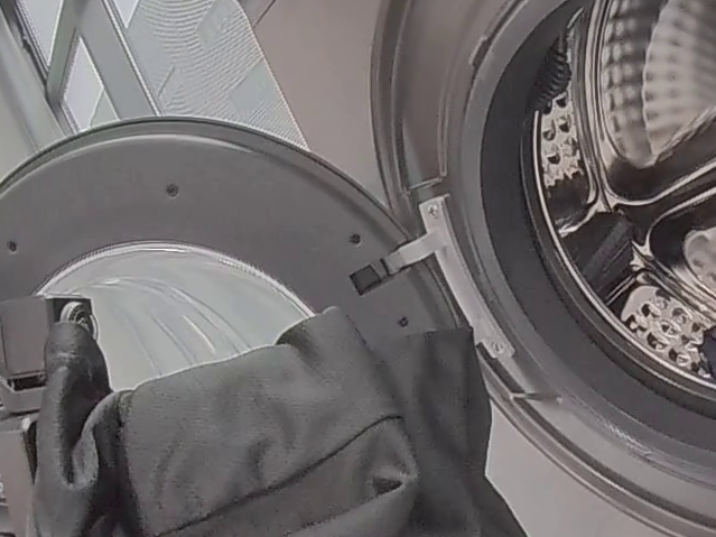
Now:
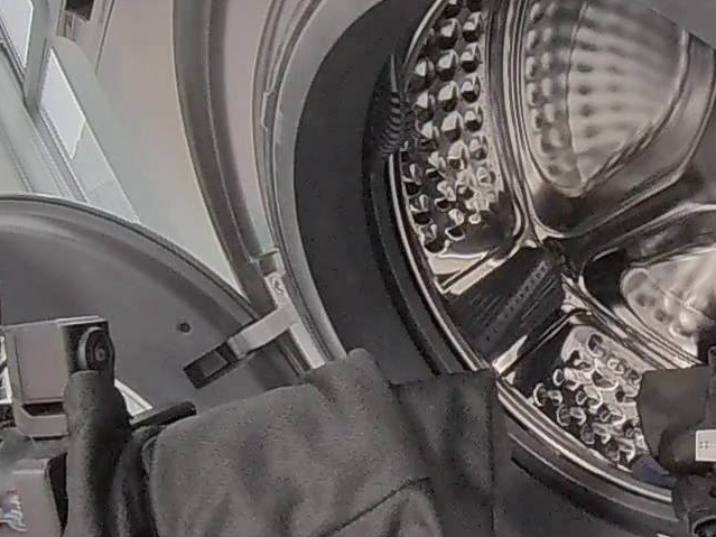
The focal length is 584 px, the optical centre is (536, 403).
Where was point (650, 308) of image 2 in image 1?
[706, 268]
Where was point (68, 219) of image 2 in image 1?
[250, 143]
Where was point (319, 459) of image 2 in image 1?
moved
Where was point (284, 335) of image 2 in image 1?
[430, 257]
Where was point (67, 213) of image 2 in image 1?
[249, 138]
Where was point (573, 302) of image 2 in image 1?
[639, 262]
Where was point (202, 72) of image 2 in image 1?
[399, 22]
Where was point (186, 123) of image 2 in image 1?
[369, 67]
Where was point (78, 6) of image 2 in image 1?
out of view
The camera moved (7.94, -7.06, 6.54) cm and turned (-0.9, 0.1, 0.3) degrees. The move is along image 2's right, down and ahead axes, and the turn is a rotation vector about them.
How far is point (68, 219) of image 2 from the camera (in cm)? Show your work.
Same point in image 1: (250, 143)
Lens distortion: too large to triangulate
Estimated depth ≈ 27.4 cm
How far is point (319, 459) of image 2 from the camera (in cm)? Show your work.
Same point in image 1: it moved, so can't triangulate
Estimated depth ≈ 16.9 cm
